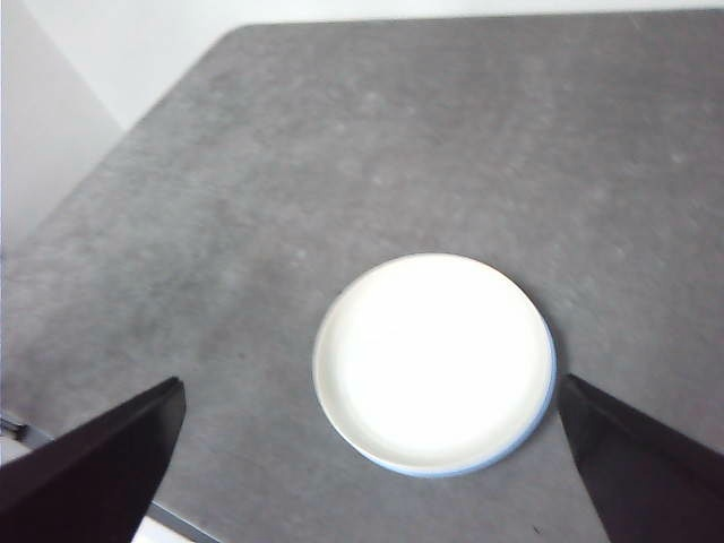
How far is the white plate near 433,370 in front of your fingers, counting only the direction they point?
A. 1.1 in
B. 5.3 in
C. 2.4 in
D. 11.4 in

D

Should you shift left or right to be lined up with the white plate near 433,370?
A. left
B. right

B

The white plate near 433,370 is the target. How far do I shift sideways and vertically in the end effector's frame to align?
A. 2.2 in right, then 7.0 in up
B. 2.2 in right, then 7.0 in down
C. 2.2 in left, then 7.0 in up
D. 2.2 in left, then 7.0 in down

B

